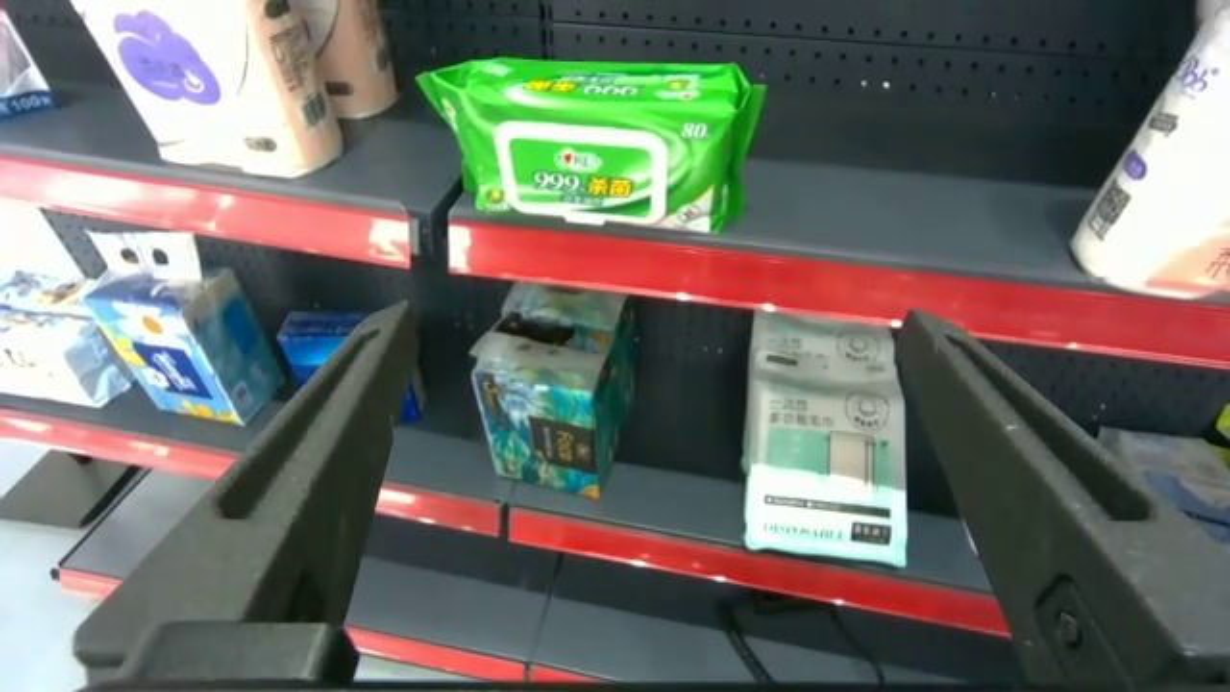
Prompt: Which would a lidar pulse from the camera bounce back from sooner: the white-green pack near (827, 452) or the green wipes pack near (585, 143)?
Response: The green wipes pack.

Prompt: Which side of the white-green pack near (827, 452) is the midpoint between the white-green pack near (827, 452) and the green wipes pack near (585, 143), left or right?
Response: Left.

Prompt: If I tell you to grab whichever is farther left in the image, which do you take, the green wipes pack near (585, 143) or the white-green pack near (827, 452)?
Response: The green wipes pack.

